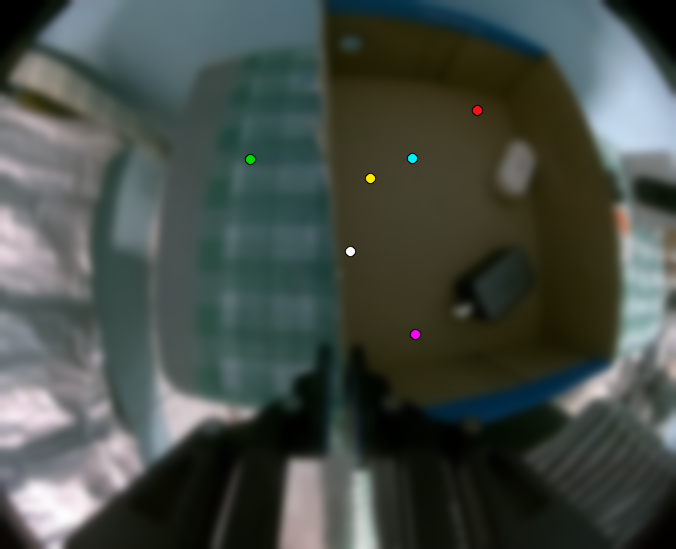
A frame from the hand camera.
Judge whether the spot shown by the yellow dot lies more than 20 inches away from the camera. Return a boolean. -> False
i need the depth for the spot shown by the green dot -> The distance from the camera to the spot shown by the green dot comes out to 8 inches.
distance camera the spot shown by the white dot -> The spot shown by the white dot is at a depth of 9 inches.
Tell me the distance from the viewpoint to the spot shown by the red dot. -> The distance between the lens and the spot shown by the red dot is 8 inches.
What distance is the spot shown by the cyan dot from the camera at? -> The distance between the lens and the spot shown by the cyan dot is 9 inches.
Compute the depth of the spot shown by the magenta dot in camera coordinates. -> Along the camera's viewing axis, the spot shown by the magenta dot is 9 inches out.
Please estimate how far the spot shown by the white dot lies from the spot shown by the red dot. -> Between the spot shown by the white dot and the spot shown by the red dot, the distance is 9 inches.
